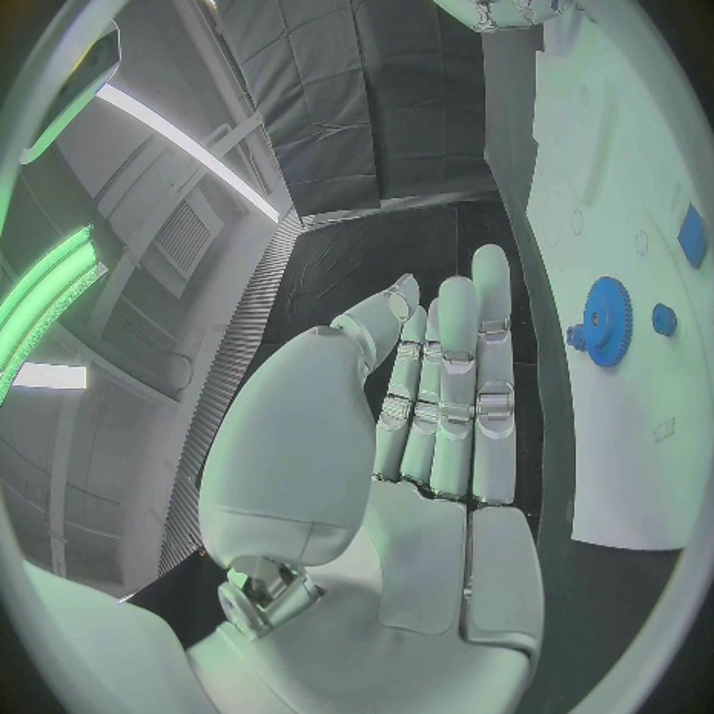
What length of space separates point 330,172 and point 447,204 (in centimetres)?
67.9

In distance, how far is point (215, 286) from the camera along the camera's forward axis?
1647 mm

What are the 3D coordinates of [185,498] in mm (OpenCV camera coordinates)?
(-1235, 809, 1059)

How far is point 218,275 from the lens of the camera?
5.507 feet

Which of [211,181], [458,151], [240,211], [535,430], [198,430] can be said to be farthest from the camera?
[240,211]

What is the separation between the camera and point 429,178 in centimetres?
95.4

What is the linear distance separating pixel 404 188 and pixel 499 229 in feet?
1.826

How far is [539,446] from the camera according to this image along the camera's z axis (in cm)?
55.9

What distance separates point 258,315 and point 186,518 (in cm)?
127.6

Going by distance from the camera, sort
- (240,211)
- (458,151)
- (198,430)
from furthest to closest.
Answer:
1. (240,211)
2. (198,430)
3. (458,151)

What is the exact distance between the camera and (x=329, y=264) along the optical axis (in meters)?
1.169

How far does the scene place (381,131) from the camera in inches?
31.26

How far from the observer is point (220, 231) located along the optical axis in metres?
1.780

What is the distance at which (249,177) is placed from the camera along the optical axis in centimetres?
191.0

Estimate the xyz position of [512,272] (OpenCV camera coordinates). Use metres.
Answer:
(0.686, -0.301, 0.746)

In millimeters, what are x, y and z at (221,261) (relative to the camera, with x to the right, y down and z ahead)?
(-1334, -757, 1730)

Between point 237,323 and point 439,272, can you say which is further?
point 237,323

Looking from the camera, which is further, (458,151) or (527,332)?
(458,151)

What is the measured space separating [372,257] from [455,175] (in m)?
0.599

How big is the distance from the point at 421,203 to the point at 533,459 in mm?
1174

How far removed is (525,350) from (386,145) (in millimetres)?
996

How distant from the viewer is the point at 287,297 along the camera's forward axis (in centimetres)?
121.4
